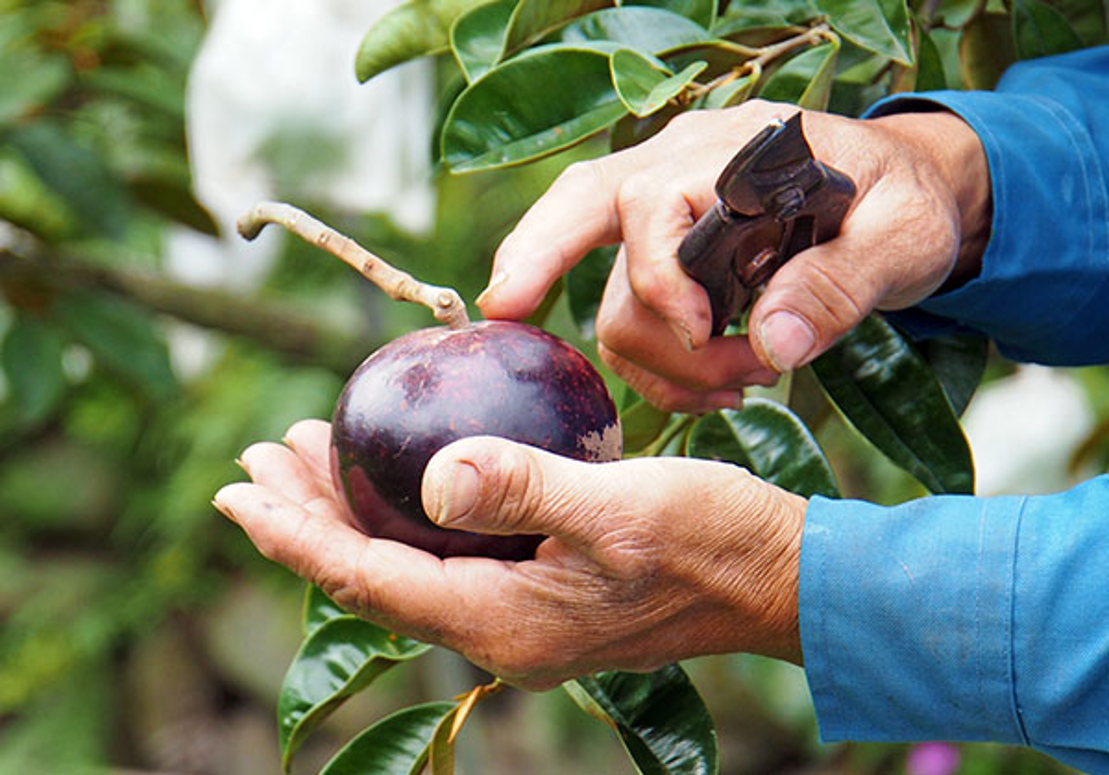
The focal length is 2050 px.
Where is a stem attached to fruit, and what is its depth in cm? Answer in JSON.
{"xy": [357, 259], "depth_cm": 66.1}
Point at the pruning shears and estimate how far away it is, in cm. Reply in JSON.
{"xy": [764, 217], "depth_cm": 63.6}
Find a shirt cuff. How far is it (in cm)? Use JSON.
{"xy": [910, 618], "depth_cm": 61.6}
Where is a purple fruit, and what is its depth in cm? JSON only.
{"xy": [461, 407], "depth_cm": 62.4}
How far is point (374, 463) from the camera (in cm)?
63.1
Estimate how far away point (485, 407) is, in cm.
62.5
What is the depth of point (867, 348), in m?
0.743
